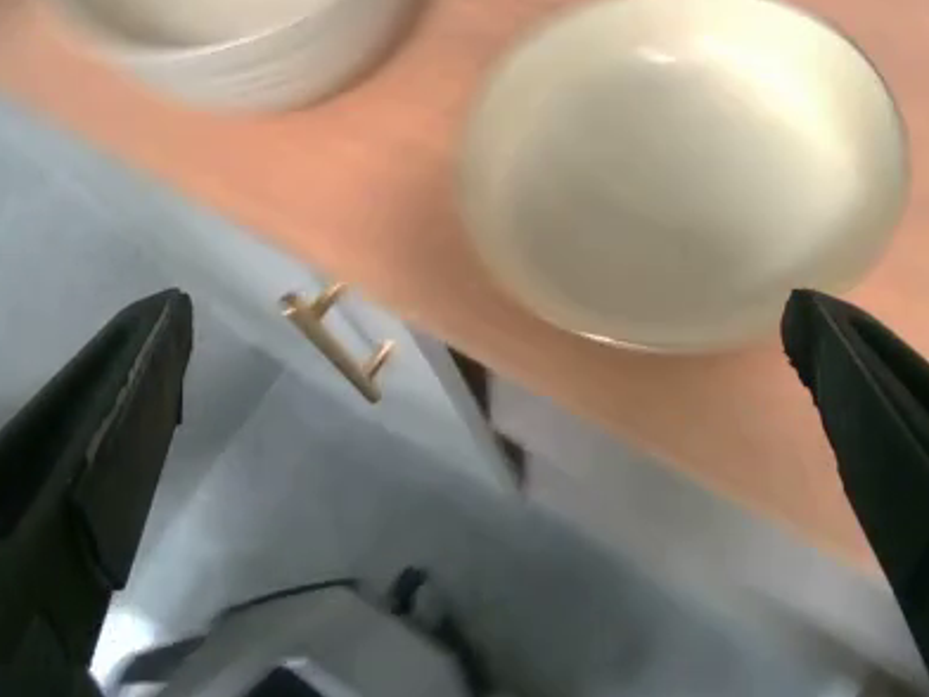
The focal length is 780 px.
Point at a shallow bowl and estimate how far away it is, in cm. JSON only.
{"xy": [688, 152], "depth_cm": 27.8}
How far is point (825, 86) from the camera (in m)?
0.26
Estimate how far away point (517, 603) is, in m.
0.96
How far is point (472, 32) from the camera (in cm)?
33.7
